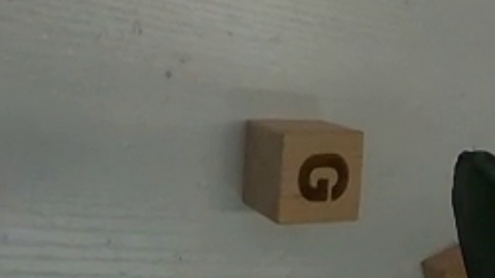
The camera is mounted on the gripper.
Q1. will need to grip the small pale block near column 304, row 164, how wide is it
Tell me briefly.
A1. 3.8 cm wide.

